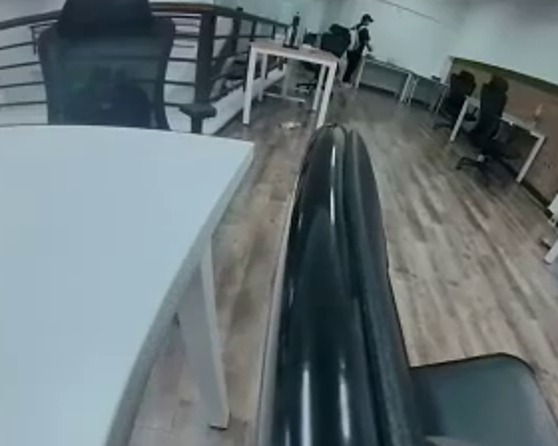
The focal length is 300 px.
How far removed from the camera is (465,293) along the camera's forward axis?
133.7 centimetres

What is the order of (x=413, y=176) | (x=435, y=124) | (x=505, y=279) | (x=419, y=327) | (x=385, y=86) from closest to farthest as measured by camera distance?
(x=419, y=327), (x=505, y=279), (x=413, y=176), (x=435, y=124), (x=385, y=86)

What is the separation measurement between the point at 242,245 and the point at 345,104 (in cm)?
408.8

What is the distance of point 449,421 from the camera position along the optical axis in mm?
320

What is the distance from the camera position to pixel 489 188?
9.349 feet

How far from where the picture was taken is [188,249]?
0.241 metres

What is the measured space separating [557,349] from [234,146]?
5.704 ft

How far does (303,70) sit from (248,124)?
297.5 centimetres

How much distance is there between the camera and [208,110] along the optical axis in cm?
93.0

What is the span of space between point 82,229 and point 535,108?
491.2cm

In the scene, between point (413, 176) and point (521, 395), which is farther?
point (413, 176)

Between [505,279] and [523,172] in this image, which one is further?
[523,172]

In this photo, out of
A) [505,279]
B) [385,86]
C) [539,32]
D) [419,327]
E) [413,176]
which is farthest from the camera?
[385,86]

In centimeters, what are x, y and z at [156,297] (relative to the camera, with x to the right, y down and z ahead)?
(-8.3, 4.6, 19.8)

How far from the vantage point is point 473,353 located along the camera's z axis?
1.008 metres

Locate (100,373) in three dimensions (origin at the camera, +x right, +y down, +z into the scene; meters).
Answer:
(-0.103, 0.076, 0.150)

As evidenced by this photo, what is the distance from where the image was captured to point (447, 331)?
1.111 metres

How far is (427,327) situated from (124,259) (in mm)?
1238

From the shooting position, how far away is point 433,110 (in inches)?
231.80

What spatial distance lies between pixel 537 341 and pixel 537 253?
1.118 metres

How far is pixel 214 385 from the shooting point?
623 mm

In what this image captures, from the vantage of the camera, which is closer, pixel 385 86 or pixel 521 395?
pixel 521 395

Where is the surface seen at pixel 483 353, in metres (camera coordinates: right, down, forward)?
(0.863, 0.541, 1.007)
